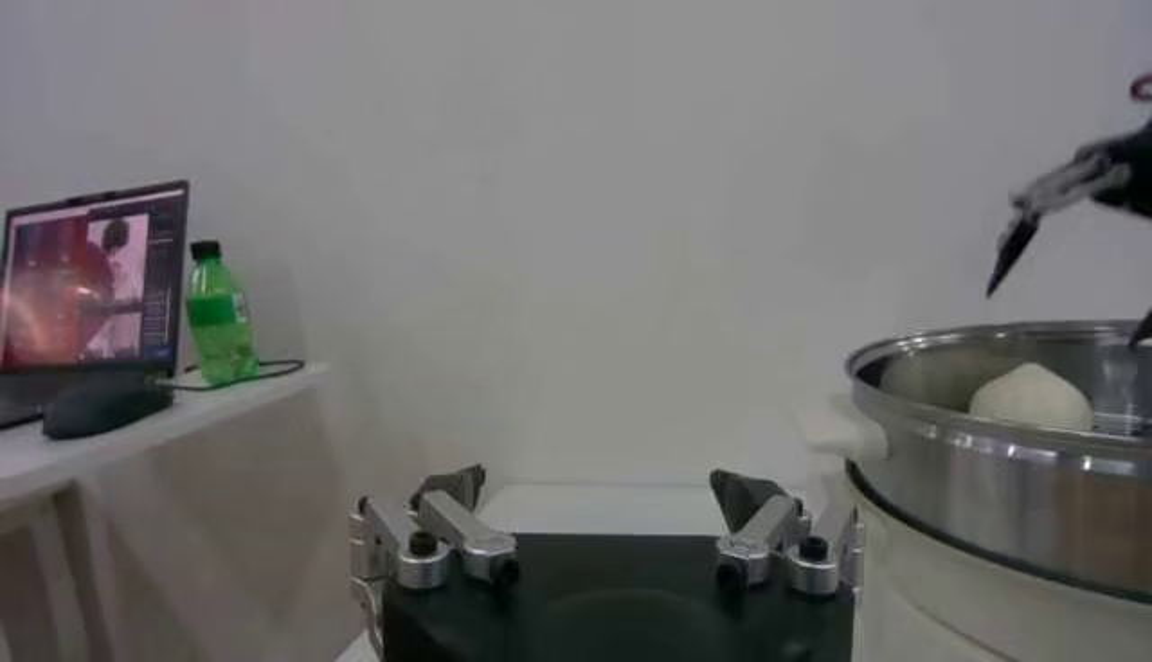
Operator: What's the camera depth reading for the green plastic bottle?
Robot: 27 inches.
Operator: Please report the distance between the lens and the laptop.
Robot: 32 inches.
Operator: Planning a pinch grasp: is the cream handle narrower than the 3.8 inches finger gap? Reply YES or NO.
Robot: YES.
